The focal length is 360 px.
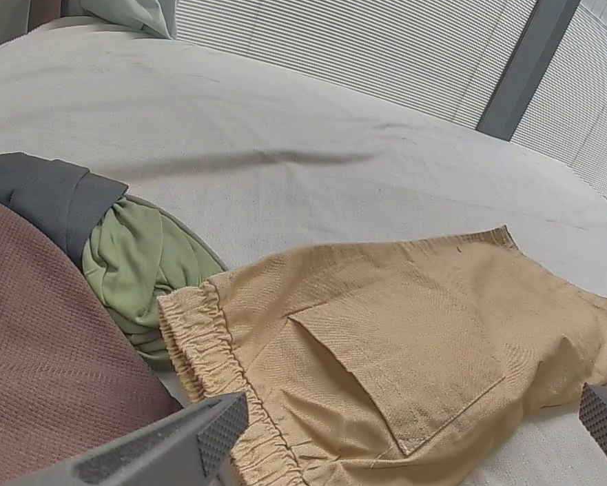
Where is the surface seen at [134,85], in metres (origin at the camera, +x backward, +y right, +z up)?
(-0.576, -0.301, 0.258)

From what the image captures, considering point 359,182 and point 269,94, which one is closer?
point 359,182

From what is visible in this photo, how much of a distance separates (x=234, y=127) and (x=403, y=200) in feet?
0.922

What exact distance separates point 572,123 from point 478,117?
19.49 inches

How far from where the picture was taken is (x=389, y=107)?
1.052 metres

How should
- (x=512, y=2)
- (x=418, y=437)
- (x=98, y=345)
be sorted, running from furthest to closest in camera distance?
1. (x=512, y=2)
2. (x=98, y=345)
3. (x=418, y=437)

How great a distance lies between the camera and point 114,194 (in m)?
0.294

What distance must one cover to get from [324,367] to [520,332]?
0.629 ft

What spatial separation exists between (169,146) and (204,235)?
0.168 meters

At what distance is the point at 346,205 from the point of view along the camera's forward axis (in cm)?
44.8

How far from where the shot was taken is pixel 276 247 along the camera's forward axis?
35.1cm

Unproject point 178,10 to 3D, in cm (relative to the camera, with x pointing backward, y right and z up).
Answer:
(-95.5, -40.8, 67.0)

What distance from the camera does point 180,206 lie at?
360mm

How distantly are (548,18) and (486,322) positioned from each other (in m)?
1.400

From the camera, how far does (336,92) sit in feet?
3.217

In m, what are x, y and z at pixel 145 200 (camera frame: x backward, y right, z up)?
(-0.320, -0.143, 0.036)

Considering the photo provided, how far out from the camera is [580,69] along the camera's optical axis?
1.104 metres

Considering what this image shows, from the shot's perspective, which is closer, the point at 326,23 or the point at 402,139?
the point at 402,139

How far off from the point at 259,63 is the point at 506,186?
775 mm

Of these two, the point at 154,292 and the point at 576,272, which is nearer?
the point at 154,292

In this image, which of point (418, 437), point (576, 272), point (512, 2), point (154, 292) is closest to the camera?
point (418, 437)

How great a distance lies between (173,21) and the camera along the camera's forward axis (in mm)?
928

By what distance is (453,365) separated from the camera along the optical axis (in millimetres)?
216
